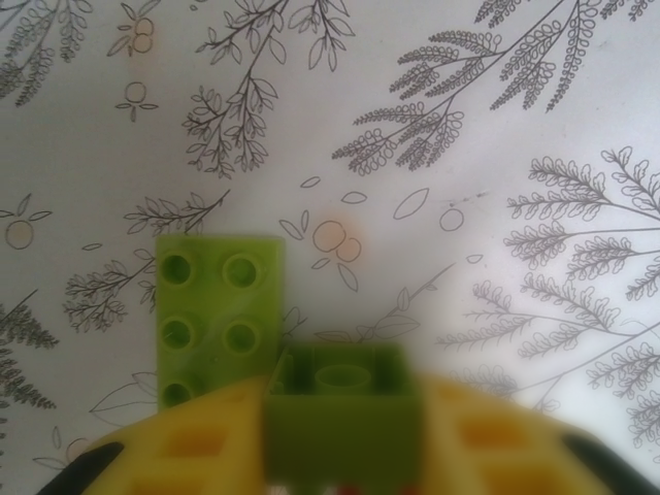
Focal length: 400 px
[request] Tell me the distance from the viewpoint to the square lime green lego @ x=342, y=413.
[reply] Approximately 7.7 centimetres.
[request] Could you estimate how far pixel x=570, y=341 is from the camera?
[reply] Approximately 10.6 centimetres.
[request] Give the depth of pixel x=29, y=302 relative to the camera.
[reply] Approximately 11.4 centimetres.
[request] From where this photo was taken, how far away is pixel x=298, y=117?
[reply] Approximately 10.4 centimetres.
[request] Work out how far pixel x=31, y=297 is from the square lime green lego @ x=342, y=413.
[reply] Approximately 9.7 centimetres.
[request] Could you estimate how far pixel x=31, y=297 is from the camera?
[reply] Approximately 11.4 centimetres.
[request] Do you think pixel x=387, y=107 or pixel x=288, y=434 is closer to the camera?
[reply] Pixel x=288, y=434.
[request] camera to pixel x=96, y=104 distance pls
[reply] Approximately 10.7 centimetres.
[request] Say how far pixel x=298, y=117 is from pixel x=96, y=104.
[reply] Approximately 5.5 centimetres.
